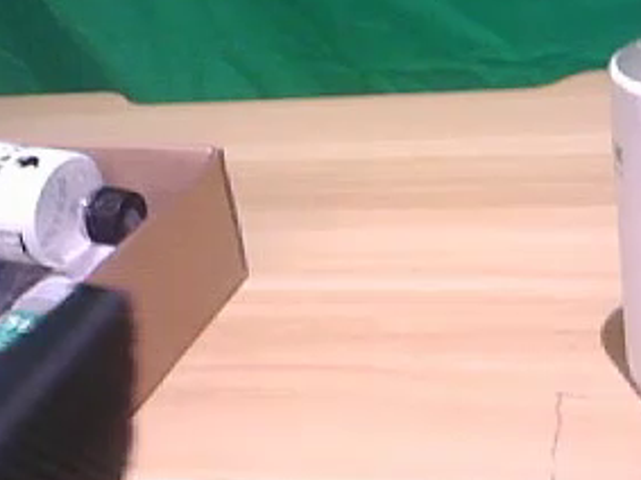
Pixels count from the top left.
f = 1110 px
### Taking depth into account, what's the distance between point (626, 118) and point (5, 268)?
33.9 centimeters

### Checking: how far is point (5, 268) from my camera right now?
59.8 centimeters

### How far away does point (103, 453) sit from the point where this was shot?
11.5 centimeters

### From this vantage point, how far off is point (626, 118)?
41.2 centimeters

